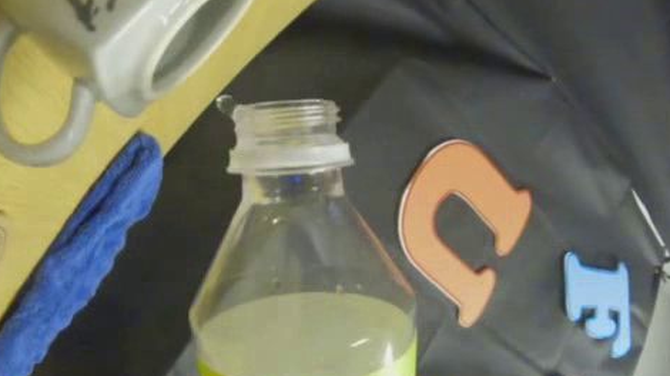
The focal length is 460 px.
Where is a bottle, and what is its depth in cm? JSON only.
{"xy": [301, 312], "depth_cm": 10.7}
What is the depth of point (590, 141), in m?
1.05
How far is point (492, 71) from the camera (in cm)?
90.1
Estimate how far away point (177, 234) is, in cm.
59.8
